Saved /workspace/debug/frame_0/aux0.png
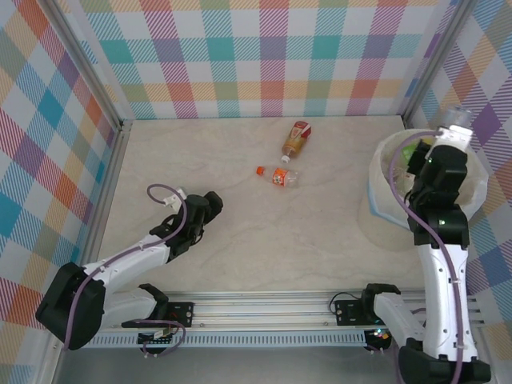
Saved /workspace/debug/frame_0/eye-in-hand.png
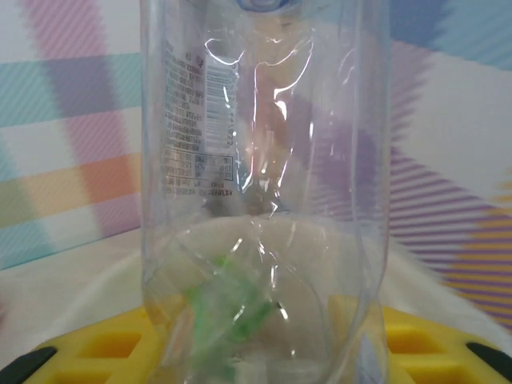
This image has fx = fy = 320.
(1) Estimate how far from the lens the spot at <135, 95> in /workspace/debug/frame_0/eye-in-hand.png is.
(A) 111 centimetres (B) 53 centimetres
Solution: B
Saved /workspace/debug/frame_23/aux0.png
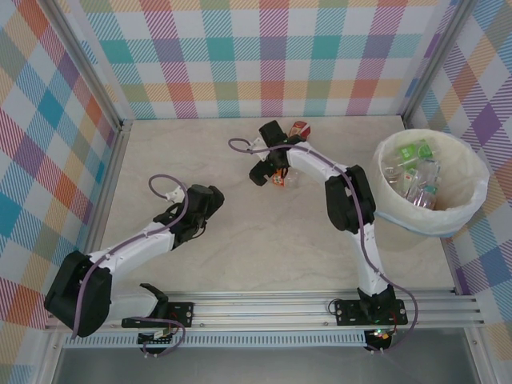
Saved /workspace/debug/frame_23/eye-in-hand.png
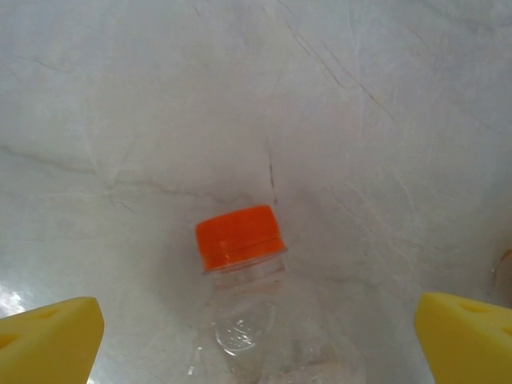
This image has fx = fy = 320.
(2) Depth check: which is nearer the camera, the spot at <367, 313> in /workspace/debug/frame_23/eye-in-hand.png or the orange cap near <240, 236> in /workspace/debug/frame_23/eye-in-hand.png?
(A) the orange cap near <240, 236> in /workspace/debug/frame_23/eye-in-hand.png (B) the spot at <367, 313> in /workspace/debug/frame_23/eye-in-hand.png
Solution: A
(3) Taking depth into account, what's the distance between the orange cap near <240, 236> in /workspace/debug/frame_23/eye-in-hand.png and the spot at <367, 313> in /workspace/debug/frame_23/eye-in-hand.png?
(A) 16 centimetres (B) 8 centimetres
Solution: B
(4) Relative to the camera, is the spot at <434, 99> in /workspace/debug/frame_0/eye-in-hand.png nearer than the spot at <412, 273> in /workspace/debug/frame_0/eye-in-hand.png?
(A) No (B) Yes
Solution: B
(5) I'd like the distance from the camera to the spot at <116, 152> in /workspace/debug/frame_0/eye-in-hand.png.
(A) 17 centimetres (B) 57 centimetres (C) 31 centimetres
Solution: B
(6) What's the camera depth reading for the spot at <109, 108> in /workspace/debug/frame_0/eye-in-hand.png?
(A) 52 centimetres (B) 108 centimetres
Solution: A
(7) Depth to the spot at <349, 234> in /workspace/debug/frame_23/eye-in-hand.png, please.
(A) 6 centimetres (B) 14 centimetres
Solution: B
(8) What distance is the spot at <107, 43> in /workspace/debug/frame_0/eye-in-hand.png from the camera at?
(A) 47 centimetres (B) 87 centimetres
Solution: A
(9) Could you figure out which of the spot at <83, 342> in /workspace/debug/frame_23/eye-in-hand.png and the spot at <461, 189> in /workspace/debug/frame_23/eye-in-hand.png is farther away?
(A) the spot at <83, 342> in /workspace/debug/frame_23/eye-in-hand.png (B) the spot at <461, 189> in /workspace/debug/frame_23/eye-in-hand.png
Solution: B
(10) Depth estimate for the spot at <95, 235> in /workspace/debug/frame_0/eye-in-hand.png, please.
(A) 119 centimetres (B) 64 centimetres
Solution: B
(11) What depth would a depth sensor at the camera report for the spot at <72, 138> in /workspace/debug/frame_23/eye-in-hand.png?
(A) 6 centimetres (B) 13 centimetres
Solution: B
